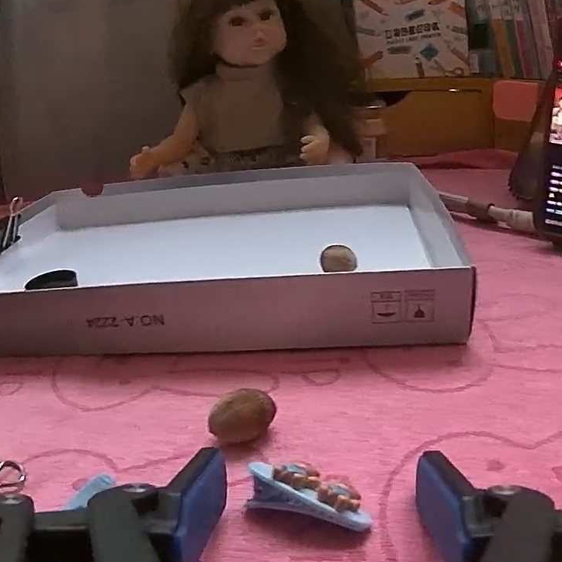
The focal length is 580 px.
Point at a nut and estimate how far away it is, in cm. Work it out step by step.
Location: (239, 415)
Endpoints: (222, 397), (261, 435)
Size in pixels = sqrt((261 - 222)^2 + (435 - 397)^2) = 54 px
Actual size: about 1.8 cm
Depth = focal length * actual size / size in pixels = 580 * 1.8 / 54 = 19.3 cm
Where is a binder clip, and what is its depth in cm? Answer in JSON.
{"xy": [1, 233], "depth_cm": 36.1}
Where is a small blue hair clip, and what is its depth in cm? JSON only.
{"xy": [290, 485], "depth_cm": 15.7}
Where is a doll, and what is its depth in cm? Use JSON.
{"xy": [269, 75], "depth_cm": 48.5}
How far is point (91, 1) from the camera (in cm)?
52.9
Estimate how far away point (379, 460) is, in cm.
18.4
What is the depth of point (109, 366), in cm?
24.4
